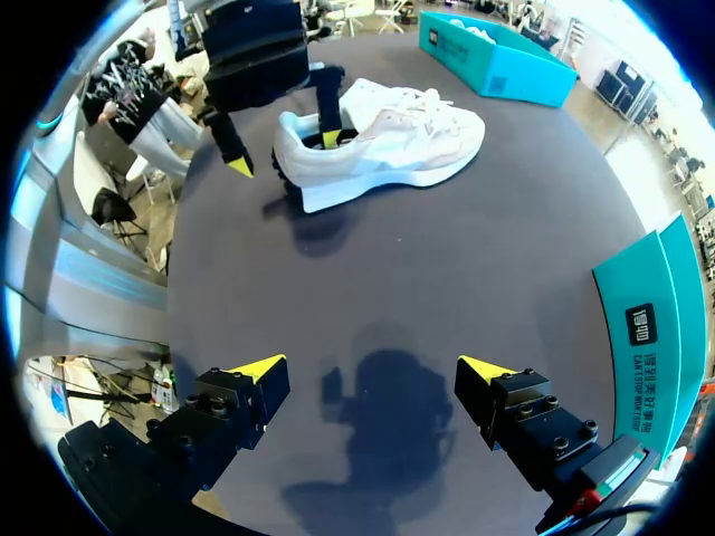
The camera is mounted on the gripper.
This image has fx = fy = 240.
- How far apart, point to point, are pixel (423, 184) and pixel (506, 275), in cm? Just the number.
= 15
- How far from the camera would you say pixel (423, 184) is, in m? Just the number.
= 0.28
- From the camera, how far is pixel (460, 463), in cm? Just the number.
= 19
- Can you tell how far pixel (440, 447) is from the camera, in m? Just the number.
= 0.20
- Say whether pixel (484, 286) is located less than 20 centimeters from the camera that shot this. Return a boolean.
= false
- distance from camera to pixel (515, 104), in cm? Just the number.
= 36
